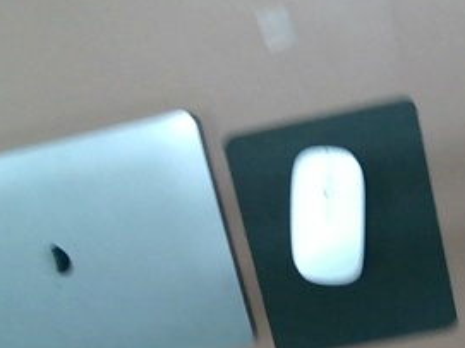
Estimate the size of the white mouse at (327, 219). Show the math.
Actual size ≈ 11.8 cm
Edges: (327, 146), (327, 285)
Apparent size = 285 - 146 = 139 px
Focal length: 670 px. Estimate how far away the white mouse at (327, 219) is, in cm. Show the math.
Distance = focal length * actual size / apparent size = 670 * 11.8 / 139 = 56.9 cm
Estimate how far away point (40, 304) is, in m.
0.591
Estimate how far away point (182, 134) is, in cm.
54.7
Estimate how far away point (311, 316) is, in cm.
58.5
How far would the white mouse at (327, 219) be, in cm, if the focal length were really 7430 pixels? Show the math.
Distance = focal length * actual size / apparent size = 7430 * 11.8 / 139 = 630.7 cm
